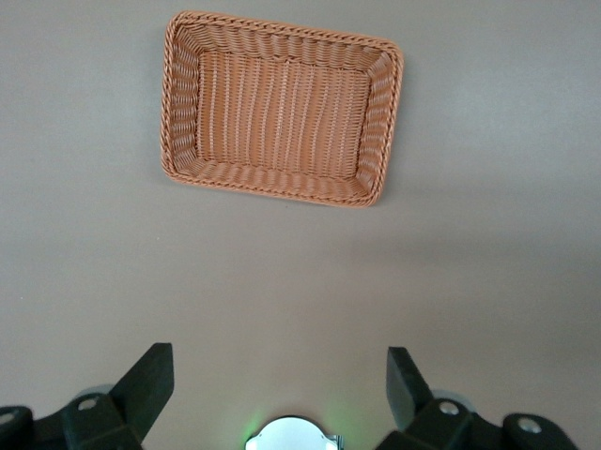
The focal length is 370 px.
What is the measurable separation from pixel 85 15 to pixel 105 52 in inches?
2.33

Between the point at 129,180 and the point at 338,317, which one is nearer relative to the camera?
the point at 129,180

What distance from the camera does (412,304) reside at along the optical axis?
0.67 m

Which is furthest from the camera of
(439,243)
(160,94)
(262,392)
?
(262,392)

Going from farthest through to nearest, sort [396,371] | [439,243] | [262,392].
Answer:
[262,392] → [439,243] → [396,371]

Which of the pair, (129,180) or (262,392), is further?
(262,392)

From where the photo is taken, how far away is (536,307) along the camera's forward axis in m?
0.67

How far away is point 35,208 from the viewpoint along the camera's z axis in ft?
2.10

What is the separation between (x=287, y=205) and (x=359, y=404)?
16.65 inches

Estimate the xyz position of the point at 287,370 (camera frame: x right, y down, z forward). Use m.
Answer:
(-0.031, 0.276, 0.705)

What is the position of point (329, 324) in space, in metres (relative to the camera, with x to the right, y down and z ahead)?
(0.048, 0.179, 0.681)

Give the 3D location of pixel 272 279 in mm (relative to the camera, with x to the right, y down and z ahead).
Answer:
(-56, 92, 662)

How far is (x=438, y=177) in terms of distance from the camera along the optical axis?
2.012 feet

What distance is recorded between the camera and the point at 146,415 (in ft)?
0.41

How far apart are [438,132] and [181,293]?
53.2 cm

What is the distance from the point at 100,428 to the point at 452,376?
0.73m

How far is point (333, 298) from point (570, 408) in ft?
1.72

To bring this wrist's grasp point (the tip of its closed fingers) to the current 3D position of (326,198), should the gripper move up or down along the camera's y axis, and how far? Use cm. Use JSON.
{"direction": "up", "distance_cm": 11.1}

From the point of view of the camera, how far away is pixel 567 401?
2.327ft

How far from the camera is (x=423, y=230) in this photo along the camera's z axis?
0.64m

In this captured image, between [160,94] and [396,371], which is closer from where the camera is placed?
[396,371]

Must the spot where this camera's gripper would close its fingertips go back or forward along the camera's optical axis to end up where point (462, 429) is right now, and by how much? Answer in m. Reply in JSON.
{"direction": "back", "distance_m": 0.069}

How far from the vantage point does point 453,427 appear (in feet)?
0.31

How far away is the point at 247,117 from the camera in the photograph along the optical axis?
59.7 cm

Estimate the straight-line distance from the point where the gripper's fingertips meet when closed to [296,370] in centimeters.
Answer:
58.1

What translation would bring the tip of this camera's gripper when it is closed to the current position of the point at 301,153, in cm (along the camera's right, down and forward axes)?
(0.8, -18.9, 44.4)

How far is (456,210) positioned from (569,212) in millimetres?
195
